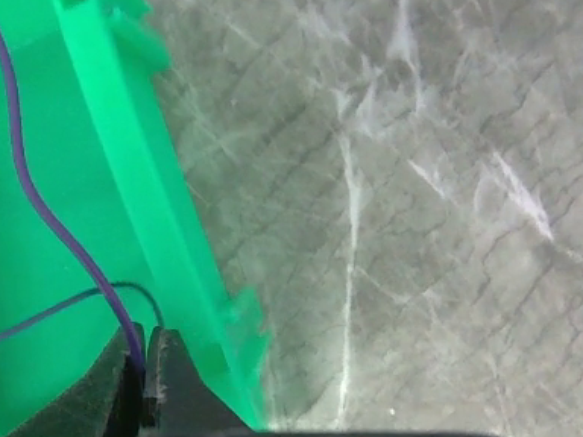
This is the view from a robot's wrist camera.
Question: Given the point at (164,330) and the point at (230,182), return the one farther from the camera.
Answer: The point at (230,182)

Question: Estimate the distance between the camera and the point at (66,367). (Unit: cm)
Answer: Around 22 centimetres

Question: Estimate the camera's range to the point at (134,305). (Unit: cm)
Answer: Around 22 centimetres

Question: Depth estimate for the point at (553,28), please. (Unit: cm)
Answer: Around 22 centimetres

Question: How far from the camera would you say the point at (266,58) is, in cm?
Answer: Around 22 centimetres

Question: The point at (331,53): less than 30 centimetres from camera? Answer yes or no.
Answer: Yes

